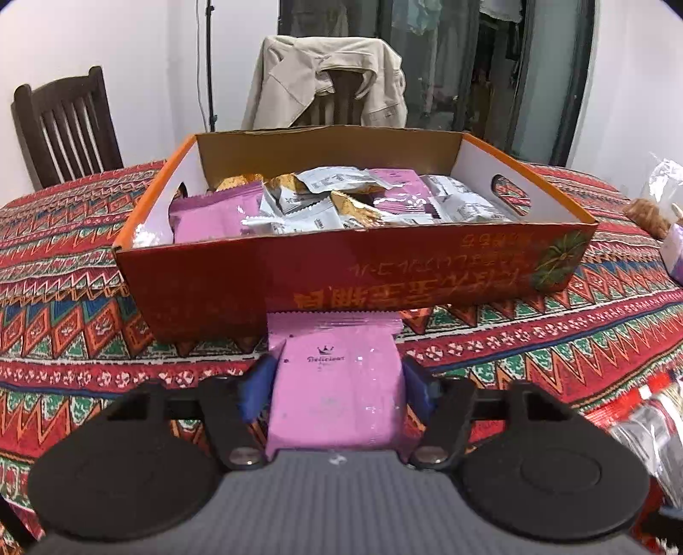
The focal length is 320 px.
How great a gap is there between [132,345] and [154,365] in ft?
0.083

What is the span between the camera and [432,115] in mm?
2035

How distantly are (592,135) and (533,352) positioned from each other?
8.917 feet

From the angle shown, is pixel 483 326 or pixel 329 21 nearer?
pixel 483 326

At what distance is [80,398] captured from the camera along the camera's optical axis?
13.0 cm

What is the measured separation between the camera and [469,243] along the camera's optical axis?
0.164m

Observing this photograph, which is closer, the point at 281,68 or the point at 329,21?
the point at 281,68

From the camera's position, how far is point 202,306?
0.154 metres

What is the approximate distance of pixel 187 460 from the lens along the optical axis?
0.053 meters

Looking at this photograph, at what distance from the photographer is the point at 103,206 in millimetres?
302

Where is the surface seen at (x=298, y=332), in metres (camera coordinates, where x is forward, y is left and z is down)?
(0.162, 0.021, 0.025)

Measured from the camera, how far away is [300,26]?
138.0 cm

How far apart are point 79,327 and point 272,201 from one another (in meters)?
0.186

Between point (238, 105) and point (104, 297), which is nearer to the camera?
point (104, 297)

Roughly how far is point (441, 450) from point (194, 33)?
183.8cm

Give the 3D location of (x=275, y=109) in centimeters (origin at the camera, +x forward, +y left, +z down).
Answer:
(92.1, 20.8, -57.5)

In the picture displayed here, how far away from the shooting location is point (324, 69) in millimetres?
884

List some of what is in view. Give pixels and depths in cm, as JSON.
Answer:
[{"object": "snack box", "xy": [342, 278], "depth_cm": 16.2}, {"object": "pink packet", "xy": [337, 393], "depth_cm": 12.7}, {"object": "table", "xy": [64, 299], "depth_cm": 18.5}]
